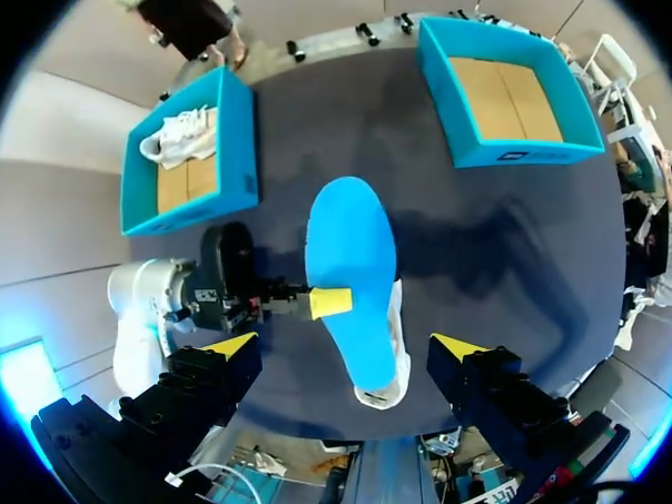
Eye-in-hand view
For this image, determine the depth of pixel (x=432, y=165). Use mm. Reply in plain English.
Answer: Pixel (x=432, y=165) appears at a camera distance of 410 millimetres.
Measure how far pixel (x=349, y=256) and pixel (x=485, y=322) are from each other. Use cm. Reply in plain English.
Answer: Pixel (x=349, y=256) and pixel (x=485, y=322) sit about 38.9 centimetres from each other.
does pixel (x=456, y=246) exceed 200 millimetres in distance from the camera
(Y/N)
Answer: Y.
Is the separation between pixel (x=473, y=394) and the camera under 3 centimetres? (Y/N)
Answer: N.
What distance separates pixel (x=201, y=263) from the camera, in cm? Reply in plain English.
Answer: The distance from the camera to pixel (x=201, y=263) is 20.8 centimetres.
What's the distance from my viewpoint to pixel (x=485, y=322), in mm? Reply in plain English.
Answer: The distance from the camera to pixel (x=485, y=322) is 411 millimetres.
